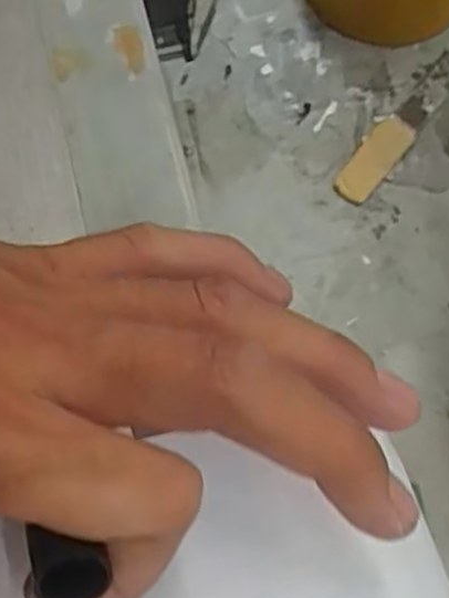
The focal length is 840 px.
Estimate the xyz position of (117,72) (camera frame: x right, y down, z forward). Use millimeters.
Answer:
(-33, -69, 268)

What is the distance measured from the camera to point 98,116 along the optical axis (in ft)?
0.870

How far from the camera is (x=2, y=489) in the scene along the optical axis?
0.163 meters

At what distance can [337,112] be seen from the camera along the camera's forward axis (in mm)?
481

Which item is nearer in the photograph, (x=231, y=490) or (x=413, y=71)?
(x=231, y=490)

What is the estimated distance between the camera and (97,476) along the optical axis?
0.166 metres

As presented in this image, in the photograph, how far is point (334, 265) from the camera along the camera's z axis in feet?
1.458

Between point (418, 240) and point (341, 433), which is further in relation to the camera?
point (418, 240)

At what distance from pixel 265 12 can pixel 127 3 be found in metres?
0.247

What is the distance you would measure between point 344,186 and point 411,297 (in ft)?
0.237

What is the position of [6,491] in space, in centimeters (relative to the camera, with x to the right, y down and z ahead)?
(-4.4, 3.8, 16.4)

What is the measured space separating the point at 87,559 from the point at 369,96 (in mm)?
371

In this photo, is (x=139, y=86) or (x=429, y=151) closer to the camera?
(x=139, y=86)

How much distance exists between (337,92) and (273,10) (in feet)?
0.222

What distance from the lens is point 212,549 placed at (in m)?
0.206

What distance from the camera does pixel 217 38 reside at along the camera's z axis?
19.71 inches

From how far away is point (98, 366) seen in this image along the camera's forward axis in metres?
0.173

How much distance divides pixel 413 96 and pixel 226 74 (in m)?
0.105

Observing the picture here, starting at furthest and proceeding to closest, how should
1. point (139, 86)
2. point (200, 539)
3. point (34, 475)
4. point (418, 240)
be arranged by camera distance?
point (418, 240) > point (139, 86) > point (200, 539) > point (34, 475)

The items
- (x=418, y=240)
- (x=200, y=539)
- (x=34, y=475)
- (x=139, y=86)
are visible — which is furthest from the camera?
(x=418, y=240)

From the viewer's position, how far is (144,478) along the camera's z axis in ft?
0.553

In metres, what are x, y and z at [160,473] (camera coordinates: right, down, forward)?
(-0.013, 0.036, 0.171)

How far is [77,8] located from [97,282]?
11.8cm
